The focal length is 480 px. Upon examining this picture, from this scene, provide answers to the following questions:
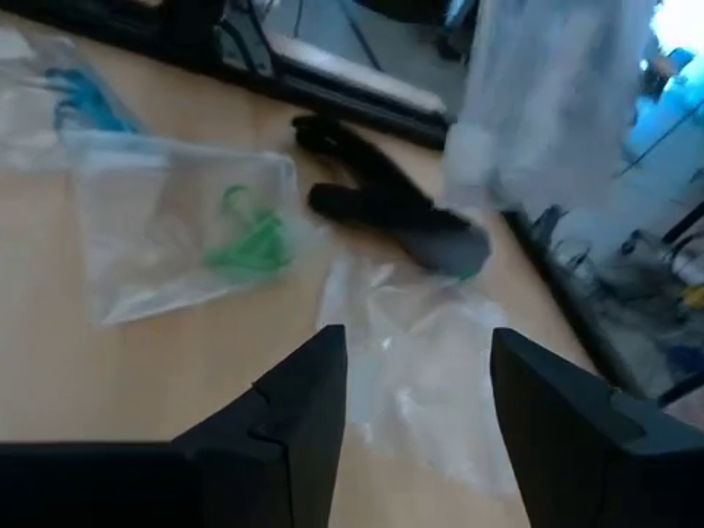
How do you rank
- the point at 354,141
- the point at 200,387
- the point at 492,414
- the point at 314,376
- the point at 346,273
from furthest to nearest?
the point at 354,141 > the point at 346,273 > the point at 492,414 > the point at 200,387 > the point at 314,376

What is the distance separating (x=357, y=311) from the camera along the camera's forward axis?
1.107 ft

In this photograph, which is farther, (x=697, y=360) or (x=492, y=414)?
(x=697, y=360)

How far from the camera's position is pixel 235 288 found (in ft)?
0.995

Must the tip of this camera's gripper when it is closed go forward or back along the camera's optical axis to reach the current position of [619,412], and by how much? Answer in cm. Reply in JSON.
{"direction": "back", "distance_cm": 4.5}

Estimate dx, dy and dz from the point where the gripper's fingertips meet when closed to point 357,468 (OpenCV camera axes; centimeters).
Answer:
(-1.1, 9.1, 14.6)

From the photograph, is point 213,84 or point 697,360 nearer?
point 213,84

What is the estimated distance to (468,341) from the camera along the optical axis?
1.214 ft

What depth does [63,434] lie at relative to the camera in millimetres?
206

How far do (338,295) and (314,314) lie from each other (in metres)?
0.029

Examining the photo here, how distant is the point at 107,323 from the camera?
0.250 metres

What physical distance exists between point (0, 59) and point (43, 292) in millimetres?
212

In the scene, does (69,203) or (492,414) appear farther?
(492,414)

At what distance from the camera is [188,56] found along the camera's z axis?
0.453 metres

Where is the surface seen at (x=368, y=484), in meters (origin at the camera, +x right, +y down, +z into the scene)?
(0.009, 0.117, 0.251)

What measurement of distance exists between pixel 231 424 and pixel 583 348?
1.460ft

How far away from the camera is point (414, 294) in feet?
1.248

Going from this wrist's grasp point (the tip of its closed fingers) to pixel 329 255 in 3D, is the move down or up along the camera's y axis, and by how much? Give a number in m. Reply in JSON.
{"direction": "up", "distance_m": 0.025}

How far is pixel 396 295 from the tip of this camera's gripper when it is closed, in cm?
26.1

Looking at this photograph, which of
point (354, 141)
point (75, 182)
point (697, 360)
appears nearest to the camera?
point (75, 182)

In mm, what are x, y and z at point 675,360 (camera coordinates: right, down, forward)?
(1422, 423, 2031)

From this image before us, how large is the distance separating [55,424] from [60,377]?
0.90 inches

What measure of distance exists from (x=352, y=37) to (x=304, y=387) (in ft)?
11.610

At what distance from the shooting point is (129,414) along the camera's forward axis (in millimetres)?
224

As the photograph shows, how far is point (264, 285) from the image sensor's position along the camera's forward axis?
0.316m

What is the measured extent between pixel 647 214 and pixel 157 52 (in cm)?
358.2

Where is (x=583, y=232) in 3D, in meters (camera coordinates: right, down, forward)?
(1.263, -0.172, 2.559)
